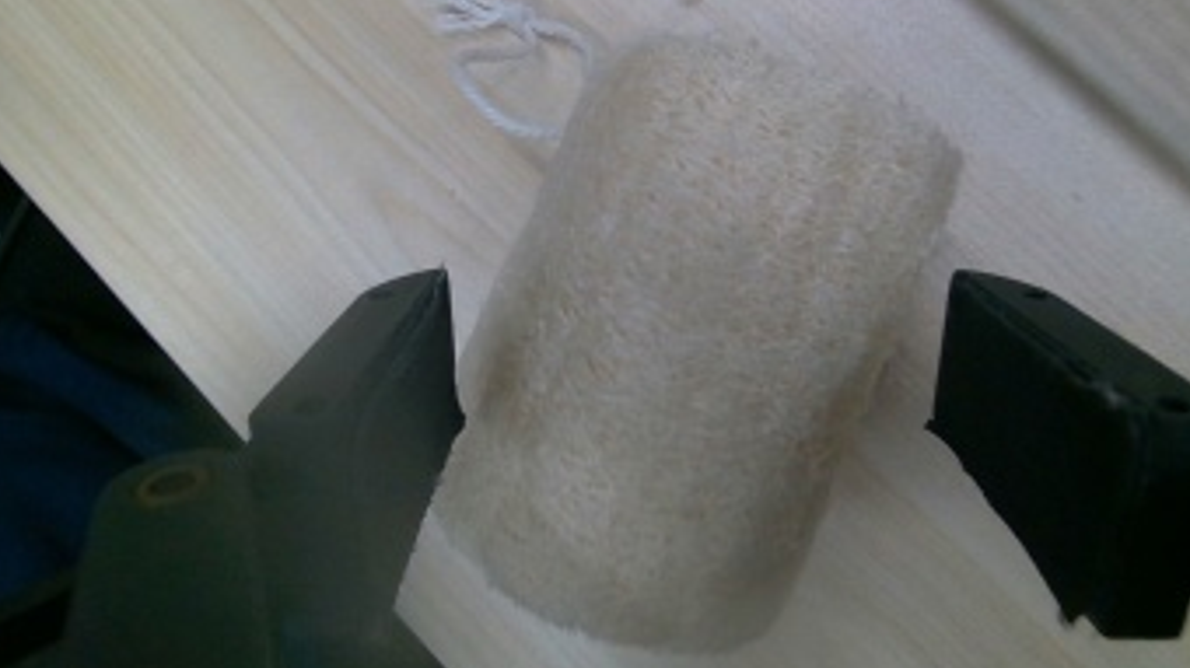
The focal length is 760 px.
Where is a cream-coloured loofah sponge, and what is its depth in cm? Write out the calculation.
Pixel: (684, 337)
Edges: (564, 625), (794, 69)
Size in pixels = √((794 − 564)² + (625 − 69)²) = 602 px
Real size ≈ 7.9 cm
Depth = focal length × real size / size in pixels = 760 × 7.9 / 602 = 10.0 cm
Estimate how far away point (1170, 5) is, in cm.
13.1
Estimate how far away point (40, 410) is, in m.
0.28
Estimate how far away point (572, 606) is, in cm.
10.0
